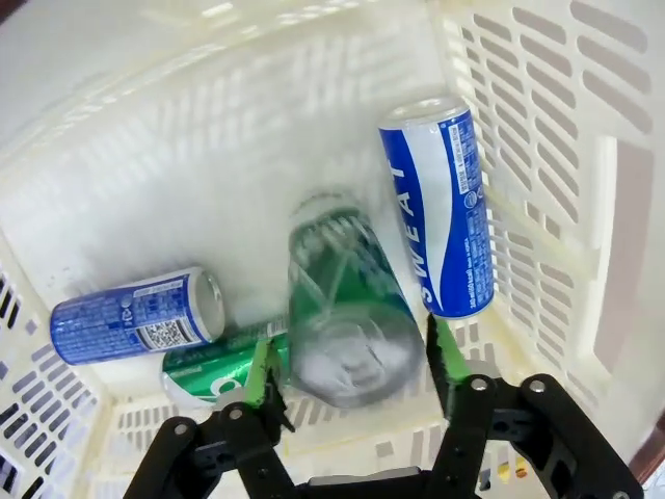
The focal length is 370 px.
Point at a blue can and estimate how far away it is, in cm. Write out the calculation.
Pixel: (440, 207)
Opposite edges: (402, 219), (484, 199)
Apparent size = √((484 - 402)² + (219 - 199)²) = 84 px
Actual size ≈ 5.0 cm
Depth = focal length · actual size / apparent size = 370 · 5.0 / 84 = 22.0 cm
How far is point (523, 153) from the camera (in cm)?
15.8
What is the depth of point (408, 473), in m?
0.078
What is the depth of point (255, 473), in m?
0.078
